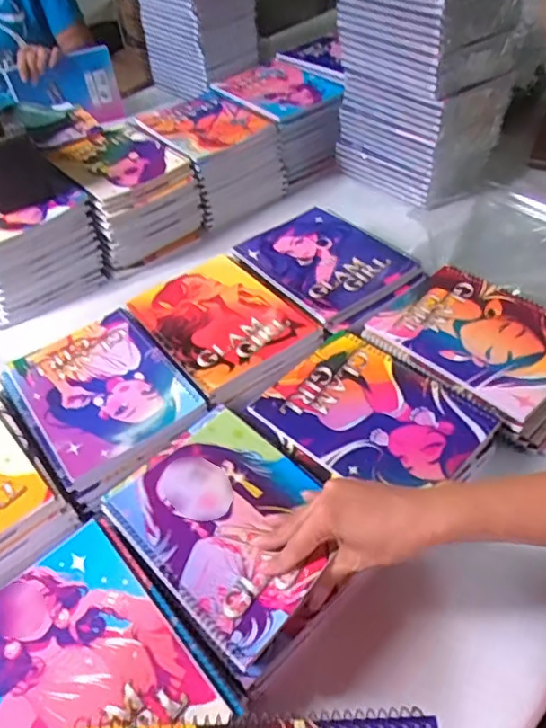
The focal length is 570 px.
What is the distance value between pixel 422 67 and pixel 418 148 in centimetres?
11.2

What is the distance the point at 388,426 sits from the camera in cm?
54.3

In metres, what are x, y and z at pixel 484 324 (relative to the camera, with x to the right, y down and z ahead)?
(0.230, -0.043, 0.623)

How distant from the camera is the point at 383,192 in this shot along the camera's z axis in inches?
35.66

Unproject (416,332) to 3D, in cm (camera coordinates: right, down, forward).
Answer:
(15.7, -3.4, 62.6)

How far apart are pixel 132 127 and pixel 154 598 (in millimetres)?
714

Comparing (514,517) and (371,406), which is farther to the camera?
(371,406)

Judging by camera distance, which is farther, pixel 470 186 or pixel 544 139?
pixel 544 139

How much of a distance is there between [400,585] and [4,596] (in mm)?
321

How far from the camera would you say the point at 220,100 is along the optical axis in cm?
93.1

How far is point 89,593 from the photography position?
451 millimetres

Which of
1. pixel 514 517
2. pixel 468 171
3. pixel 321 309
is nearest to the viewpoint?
pixel 514 517

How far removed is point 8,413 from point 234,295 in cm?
28.1

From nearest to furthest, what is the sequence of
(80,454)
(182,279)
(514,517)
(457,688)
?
1. (514,517)
2. (457,688)
3. (80,454)
4. (182,279)

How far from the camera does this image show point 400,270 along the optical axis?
27.09 inches

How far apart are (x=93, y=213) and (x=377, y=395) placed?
1.509ft

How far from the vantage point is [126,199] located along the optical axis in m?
0.771

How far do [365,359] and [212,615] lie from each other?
29.5 cm

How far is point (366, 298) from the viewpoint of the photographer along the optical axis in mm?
666

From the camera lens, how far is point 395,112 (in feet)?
2.695

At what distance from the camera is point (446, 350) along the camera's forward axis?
59.9 cm

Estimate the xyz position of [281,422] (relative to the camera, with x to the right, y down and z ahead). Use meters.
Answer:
(0.008, 0.058, 0.560)

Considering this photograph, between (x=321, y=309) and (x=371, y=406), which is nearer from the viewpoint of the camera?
(x=371, y=406)
